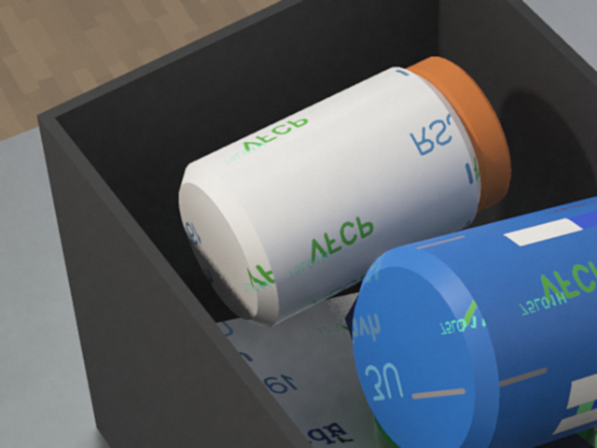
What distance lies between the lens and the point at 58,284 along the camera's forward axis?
107.9 centimetres

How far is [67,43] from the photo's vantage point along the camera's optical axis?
233.5cm

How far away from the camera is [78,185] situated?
2.770 feet

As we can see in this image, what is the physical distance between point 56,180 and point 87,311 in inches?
3.14

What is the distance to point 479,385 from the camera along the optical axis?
0.731 metres

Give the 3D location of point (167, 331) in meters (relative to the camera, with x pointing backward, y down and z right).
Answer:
(-0.826, 0.042, -0.051)

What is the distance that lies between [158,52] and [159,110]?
144.5 centimetres

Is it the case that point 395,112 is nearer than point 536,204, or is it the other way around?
point 395,112

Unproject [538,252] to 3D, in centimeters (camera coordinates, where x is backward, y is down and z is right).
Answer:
(-75.8, 1.0, 8.6)

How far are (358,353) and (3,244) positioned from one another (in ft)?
1.177

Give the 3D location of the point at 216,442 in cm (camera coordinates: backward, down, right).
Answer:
(-83.6, 8.6, -3.2)

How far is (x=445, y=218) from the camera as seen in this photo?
0.849 metres

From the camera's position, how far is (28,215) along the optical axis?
1110 mm

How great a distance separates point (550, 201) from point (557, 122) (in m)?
0.051

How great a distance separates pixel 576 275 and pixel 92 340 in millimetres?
270

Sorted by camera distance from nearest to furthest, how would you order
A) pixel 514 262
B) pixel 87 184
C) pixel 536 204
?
pixel 514 262, pixel 87 184, pixel 536 204

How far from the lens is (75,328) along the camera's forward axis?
1.061 metres

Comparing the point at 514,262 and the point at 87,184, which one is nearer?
the point at 514,262

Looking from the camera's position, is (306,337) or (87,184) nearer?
(87,184)

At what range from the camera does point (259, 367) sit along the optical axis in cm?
93.7

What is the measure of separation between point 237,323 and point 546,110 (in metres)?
0.175

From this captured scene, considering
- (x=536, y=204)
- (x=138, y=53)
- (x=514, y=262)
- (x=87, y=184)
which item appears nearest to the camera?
(x=514, y=262)

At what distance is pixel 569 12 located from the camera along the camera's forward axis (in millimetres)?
1193
